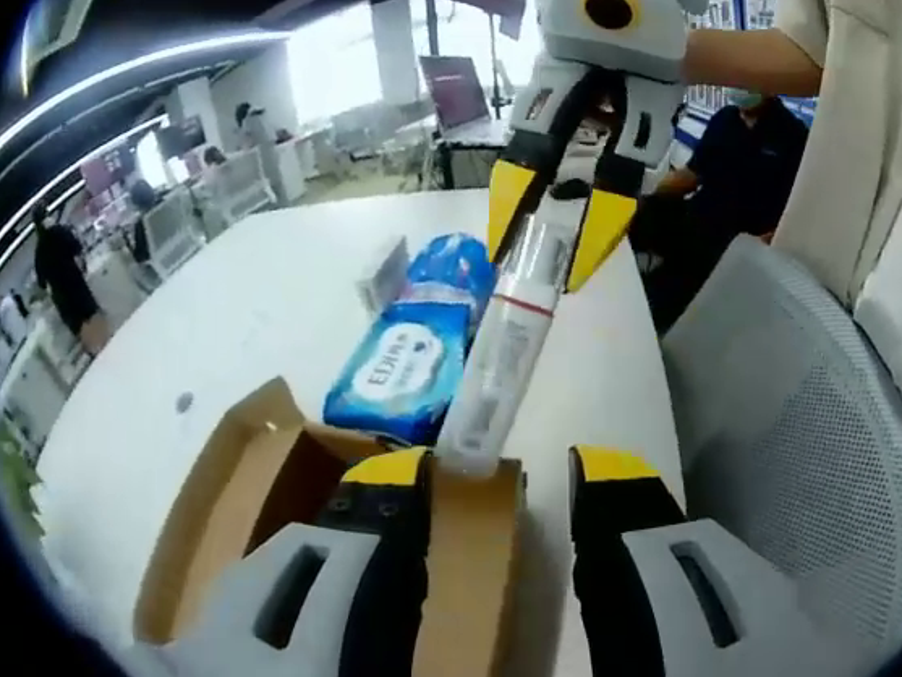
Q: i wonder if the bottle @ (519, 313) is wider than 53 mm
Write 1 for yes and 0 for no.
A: 0
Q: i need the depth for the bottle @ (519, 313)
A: Roughly 14.0 cm.
